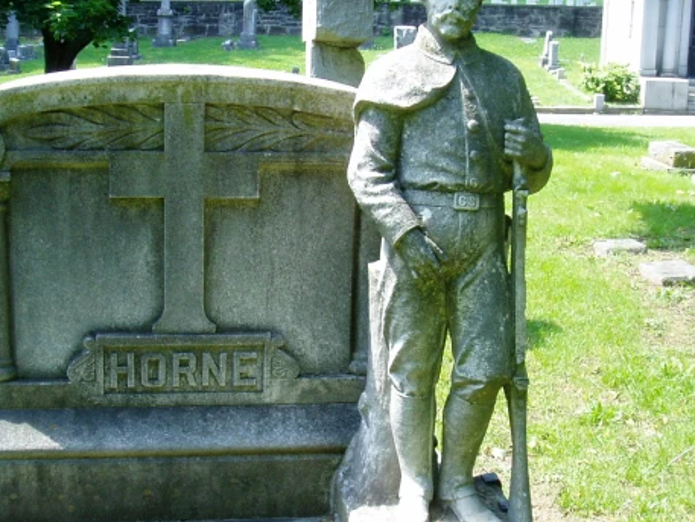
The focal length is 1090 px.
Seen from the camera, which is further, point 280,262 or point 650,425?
point 650,425

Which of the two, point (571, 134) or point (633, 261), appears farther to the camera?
point (571, 134)

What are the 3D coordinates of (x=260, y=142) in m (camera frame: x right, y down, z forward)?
(-0.33, -0.46, 4.19)

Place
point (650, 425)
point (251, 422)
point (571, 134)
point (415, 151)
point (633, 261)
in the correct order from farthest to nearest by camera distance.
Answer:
point (571, 134)
point (633, 261)
point (650, 425)
point (251, 422)
point (415, 151)

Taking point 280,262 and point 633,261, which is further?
point 633,261

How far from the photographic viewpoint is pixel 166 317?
4224 millimetres

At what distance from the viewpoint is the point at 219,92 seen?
4114mm

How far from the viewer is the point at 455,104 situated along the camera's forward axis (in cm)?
359

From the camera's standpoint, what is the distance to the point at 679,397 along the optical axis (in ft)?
21.2

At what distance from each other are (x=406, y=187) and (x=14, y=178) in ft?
4.98

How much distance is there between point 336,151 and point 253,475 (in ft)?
4.26

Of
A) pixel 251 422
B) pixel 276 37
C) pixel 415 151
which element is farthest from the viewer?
pixel 276 37

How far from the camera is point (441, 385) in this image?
21.3ft

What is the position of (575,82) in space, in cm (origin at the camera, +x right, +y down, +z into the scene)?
(601, -468, 2879)

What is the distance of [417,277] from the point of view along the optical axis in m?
3.56

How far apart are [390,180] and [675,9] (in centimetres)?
2592

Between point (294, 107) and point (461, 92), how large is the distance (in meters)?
0.81

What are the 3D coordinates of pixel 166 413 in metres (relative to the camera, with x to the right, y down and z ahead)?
(-0.71, 0.60, 4.24)

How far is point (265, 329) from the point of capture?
432 centimetres

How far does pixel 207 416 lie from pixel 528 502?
1316mm

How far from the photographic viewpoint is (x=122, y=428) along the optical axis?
414 centimetres

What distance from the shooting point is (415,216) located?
11.6ft

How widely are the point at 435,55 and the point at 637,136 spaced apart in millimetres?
16889
